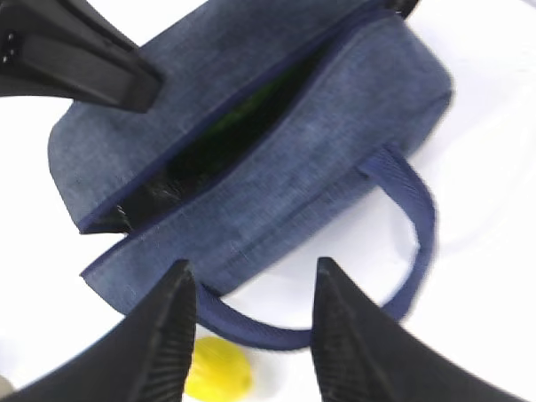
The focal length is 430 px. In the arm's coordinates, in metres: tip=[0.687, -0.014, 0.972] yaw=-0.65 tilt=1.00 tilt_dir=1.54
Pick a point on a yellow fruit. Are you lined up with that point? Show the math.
Yellow fruit: at (219, 381)
Where the gripper would land, going straight down: (467, 316)
Gap right in the image ≈ -0.155 m
Gap up in the image ≈ -0.037 m
Image right, in the arm's axes = (cos(yaw), sin(yaw)) = (cos(-0.65), sin(-0.65)) = (0.796, -0.605)
Image up, in the arm's axes = (-sin(yaw), cos(yaw)) = (0.605, 0.796)
Move = gap right × image right + gap up × image up = -0.155 × (0.796, -0.605) + (-0.037) × (0.605, 0.796) = (-0.146, 0.064) m
Goal = tip + move = (0.687, -0.014) + (-0.146, 0.064) = (0.541, 0.050) m
Distance to move = √((-0.146)² + 0.064²) = 0.159 m
Lined up (within 0.02 m)? 0.159 ≥ 0.02, so no
